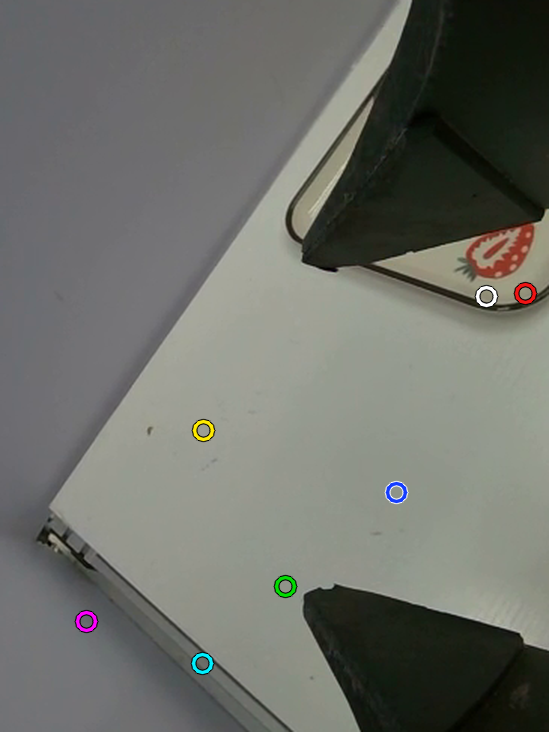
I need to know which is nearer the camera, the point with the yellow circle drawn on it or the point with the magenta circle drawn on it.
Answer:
the point with the magenta circle drawn on it
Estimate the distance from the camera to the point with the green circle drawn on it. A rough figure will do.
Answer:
443 mm
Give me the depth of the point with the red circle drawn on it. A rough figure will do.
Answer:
475 mm
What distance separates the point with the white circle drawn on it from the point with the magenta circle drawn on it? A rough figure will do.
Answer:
419 mm
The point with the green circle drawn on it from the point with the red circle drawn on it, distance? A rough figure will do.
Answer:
297 mm
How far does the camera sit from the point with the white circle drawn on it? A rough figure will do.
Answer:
485 mm
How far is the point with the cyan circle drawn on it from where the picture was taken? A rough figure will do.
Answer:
453 mm
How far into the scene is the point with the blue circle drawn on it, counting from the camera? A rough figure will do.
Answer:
443 mm
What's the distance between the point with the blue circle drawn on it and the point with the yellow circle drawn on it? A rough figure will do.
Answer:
185 mm
